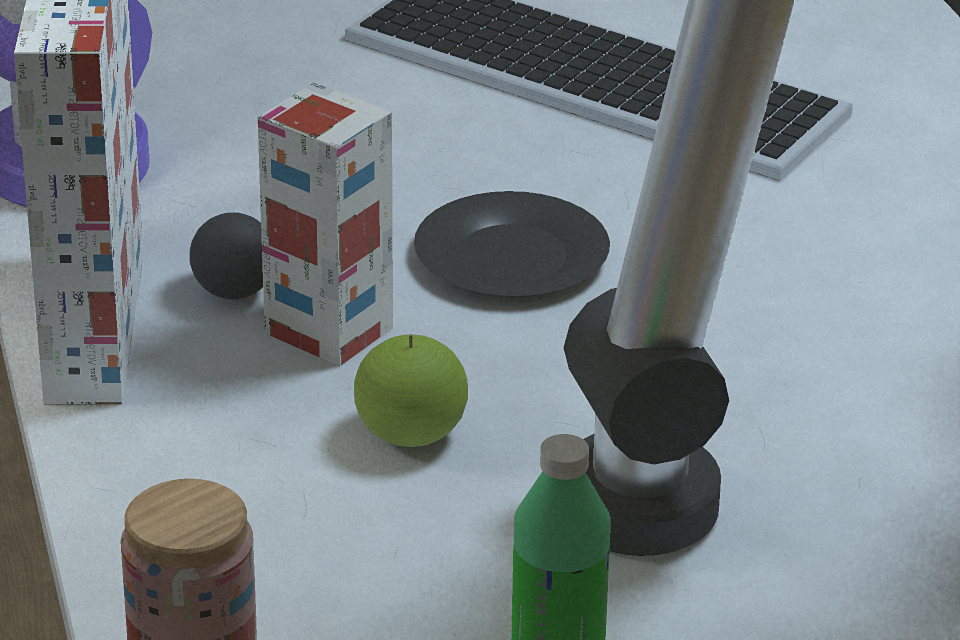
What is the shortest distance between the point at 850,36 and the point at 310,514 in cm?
83.5

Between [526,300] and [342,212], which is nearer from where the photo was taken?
[342,212]

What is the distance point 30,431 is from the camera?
86.17 inches

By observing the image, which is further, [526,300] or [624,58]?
[624,58]

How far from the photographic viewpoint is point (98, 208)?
2.123m

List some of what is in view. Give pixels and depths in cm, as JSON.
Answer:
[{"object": "keyboard", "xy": [578, 69], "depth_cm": 261.3}, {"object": "box", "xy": [326, 222], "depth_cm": 219.7}]

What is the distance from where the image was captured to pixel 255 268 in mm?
2300

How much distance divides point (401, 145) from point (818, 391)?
0.473 meters

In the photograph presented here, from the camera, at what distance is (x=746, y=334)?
7.558ft

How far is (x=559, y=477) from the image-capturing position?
6.122ft

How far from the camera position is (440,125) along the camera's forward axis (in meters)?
2.561

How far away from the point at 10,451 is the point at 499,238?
1449 millimetres

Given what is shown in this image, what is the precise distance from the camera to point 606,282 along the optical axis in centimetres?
236.2

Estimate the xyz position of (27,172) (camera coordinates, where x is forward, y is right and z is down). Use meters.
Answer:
(2.106, -0.314, -0.102)

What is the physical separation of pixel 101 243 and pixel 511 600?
1.282 feet

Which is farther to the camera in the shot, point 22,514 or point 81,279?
point 22,514

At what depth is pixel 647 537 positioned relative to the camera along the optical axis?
2063 mm

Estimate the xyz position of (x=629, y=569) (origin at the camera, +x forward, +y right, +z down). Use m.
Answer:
(2.064, 0.102, 0.170)
